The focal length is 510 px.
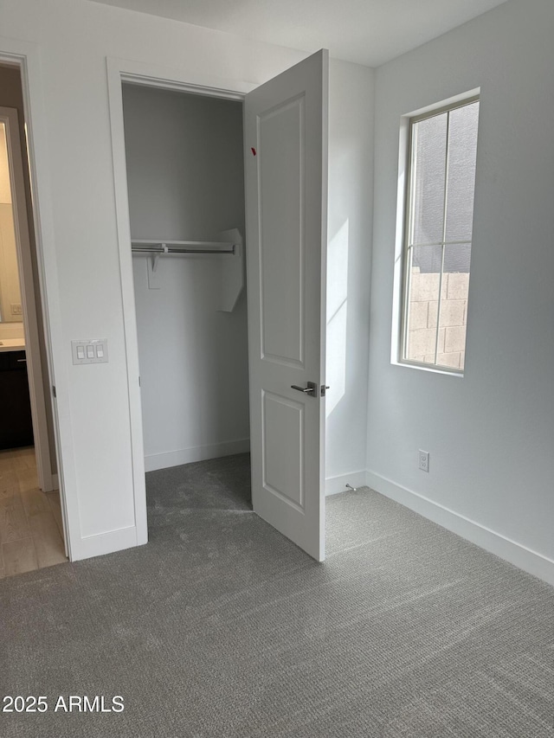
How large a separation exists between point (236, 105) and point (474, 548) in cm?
331

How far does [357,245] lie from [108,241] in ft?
4.81

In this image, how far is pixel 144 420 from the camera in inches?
148

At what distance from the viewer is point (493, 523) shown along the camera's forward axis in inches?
102

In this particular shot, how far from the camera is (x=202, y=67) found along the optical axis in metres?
2.52

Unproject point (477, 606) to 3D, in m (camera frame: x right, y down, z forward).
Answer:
(0.86, 1.02, 2.20)

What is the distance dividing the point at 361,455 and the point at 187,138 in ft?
8.31

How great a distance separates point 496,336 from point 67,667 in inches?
90.1

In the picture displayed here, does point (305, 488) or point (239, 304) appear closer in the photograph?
point (305, 488)

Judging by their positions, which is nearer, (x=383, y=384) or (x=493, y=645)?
(x=493, y=645)

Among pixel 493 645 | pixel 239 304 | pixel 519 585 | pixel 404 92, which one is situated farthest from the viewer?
pixel 239 304

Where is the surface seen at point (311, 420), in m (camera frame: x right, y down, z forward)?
(0.16, 0.25, 2.48)

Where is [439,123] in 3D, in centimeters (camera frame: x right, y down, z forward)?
(87, -132, 276)

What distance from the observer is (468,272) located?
265cm

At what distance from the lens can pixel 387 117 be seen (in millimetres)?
2973

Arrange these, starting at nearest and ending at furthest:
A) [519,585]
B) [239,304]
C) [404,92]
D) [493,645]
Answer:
1. [493,645]
2. [519,585]
3. [404,92]
4. [239,304]

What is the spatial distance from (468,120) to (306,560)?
236cm

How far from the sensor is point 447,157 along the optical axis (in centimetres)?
273

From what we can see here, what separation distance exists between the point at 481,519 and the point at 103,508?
1.94 m

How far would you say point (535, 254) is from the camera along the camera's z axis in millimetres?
2266

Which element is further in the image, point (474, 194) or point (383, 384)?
point (383, 384)

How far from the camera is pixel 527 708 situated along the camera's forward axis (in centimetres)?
168

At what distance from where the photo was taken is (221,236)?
3844 millimetres
